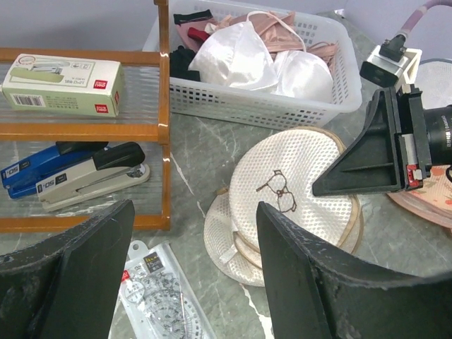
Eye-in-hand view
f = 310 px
Q: Is the gap between the fingertips and the white basket at (200, 99) smaller than 230 mm? Write 1 for yes and 0 for no.
A: 0
